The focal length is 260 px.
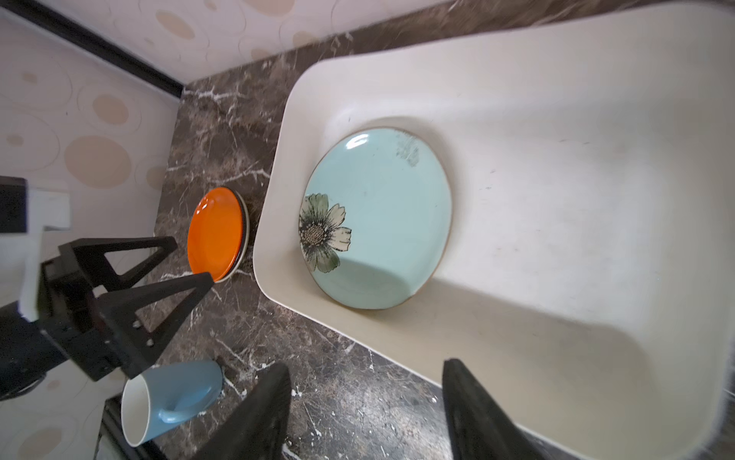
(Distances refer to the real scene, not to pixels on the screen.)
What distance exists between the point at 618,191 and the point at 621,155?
28mm

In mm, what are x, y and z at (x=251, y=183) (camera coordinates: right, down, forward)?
(-202, -71, 448)

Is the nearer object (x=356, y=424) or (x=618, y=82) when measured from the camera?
(x=618, y=82)

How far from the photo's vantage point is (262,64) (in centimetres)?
47.5

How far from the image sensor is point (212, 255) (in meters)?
0.448

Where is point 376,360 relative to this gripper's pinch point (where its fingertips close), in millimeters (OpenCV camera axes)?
(11, 91, 200)

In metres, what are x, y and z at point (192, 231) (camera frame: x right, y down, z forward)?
(-0.319, 0.007, 0.468)

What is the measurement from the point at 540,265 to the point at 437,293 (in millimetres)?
94

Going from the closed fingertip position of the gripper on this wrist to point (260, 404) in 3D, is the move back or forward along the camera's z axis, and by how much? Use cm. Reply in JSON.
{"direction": "back", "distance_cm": 2.3}

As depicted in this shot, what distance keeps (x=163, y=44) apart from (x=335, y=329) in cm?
64.0

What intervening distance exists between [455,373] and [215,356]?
482 mm

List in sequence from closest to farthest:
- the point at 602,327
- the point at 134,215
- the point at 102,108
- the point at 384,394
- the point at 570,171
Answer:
the point at 602,327 → the point at 570,171 → the point at 384,394 → the point at 102,108 → the point at 134,215

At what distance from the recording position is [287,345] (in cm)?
36.1

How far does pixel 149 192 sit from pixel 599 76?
0.859 metres

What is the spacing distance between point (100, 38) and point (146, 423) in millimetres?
675

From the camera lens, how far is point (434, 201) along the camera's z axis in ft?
0.904

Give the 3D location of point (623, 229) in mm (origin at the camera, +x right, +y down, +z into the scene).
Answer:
(201, 2, 203)

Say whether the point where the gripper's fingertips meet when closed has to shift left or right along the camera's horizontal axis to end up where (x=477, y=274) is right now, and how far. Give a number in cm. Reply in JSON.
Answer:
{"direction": "right", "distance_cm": 10.7}

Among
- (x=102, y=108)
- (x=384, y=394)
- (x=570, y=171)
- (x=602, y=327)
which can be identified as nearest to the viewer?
(x=602, y=327)

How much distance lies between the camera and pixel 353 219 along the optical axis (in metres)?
0.314

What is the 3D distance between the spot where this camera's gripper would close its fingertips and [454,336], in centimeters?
18.8

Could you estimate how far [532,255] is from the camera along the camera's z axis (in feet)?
0.755

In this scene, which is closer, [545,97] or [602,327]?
[602,327]

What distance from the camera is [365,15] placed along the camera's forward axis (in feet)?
1.190

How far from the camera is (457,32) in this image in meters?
0.296

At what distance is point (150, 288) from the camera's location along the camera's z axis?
0.211m

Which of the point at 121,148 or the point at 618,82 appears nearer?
the point at 618,82
